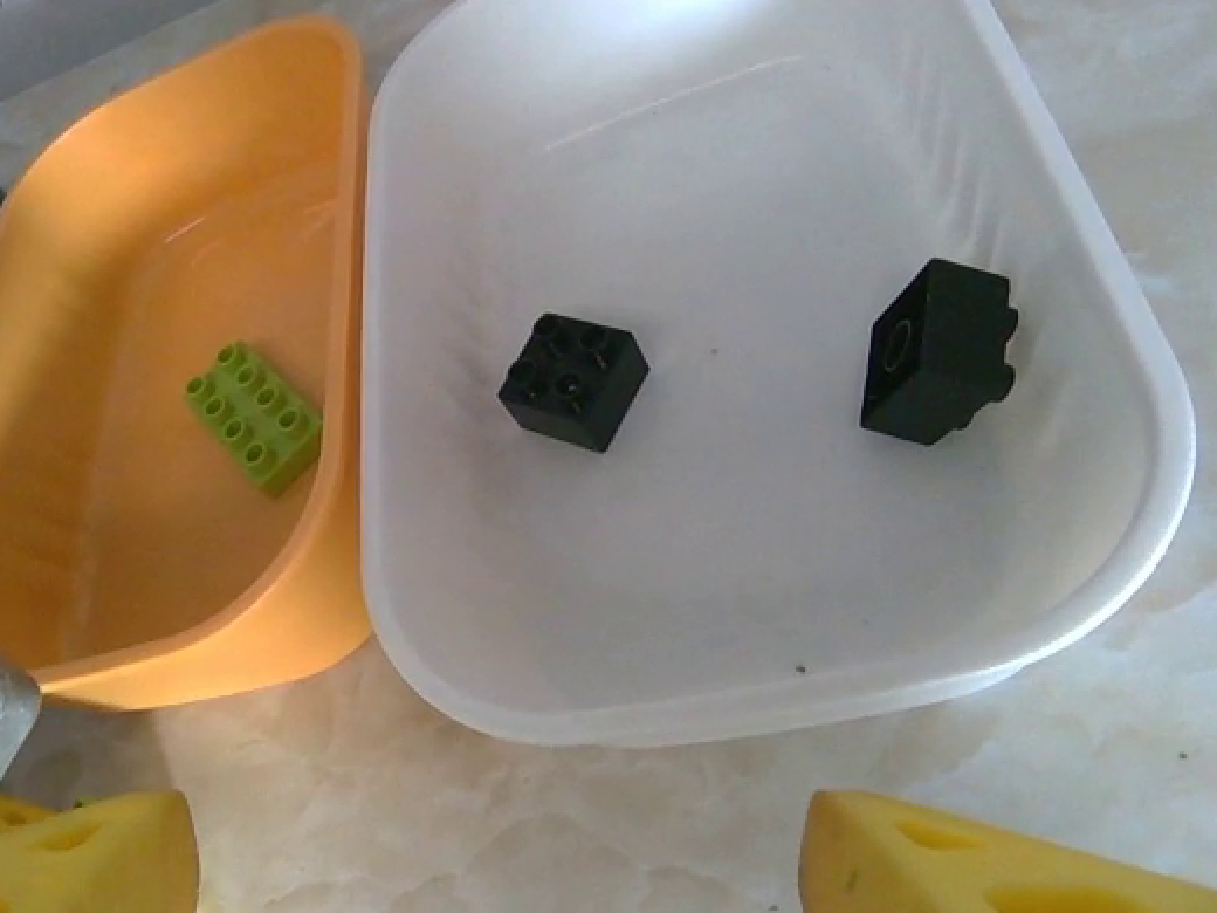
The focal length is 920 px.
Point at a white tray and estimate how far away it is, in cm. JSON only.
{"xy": [1068, 317], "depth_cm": 18.7}
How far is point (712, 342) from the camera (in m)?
0.274
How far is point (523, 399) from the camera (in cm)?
27.0
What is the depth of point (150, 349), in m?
0.381
